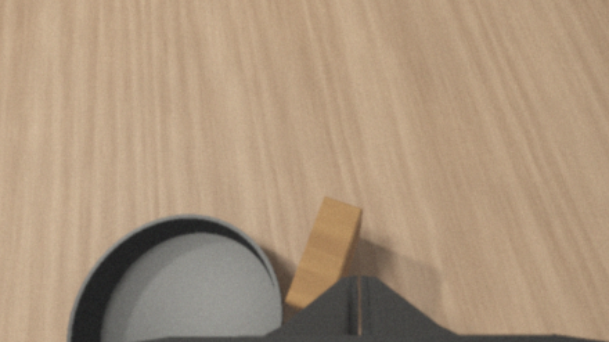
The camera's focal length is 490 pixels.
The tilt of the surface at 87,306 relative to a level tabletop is 86°.
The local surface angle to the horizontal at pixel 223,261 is 0°.
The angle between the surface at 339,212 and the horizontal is 0°.
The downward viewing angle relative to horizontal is 70°.
